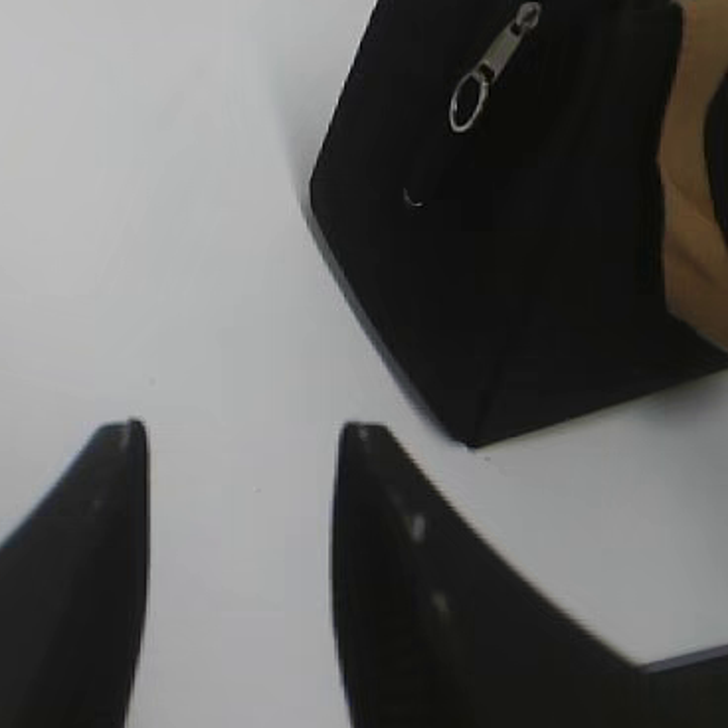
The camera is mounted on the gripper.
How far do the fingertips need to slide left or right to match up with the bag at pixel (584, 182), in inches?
right by 4 inches
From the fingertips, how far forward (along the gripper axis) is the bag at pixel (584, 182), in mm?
194 millimeters
